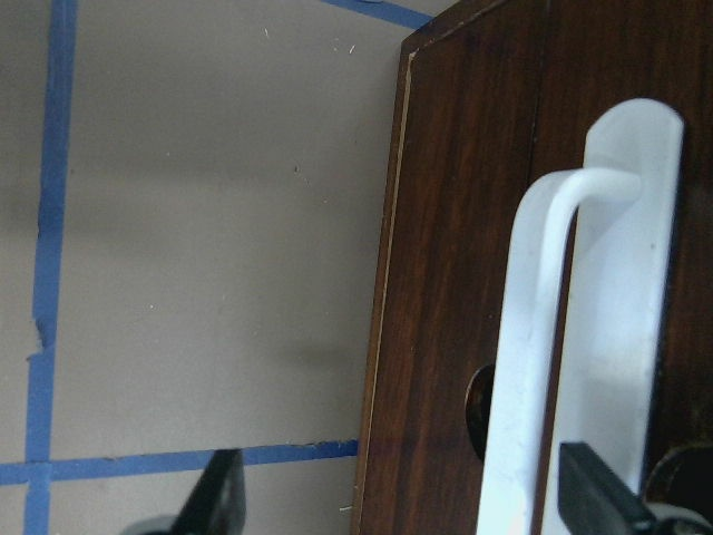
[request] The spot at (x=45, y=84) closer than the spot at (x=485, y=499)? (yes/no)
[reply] No
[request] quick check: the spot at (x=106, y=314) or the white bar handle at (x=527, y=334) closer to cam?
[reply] white bar handle at (x=527, y=334)
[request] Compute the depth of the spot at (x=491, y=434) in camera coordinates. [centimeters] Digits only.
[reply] 13.6
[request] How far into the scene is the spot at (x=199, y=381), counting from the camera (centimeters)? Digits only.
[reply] 25.8
